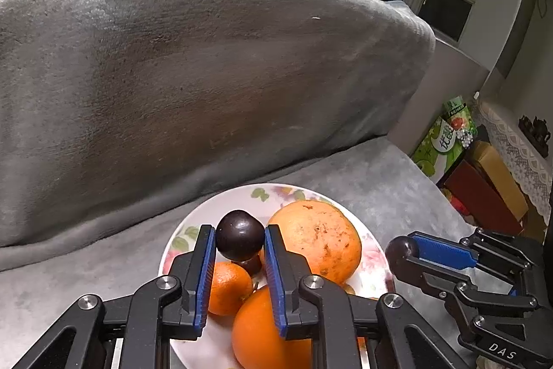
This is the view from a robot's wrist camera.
- From the camera's view, the grey blanket-covered sofa seat @ (x=80, y=100) is on which side of the dark plum @ (x=239, y=231): left or right? Answer in JSON.
- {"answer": "left"}
- Which is horizontally closer to the right edge of the image, the dark plum @ (x=239, y=231) or the grey blanket-covered sofa seat @ (x=80, y=100)? Answer in JSON.
- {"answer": "the dark plum"}
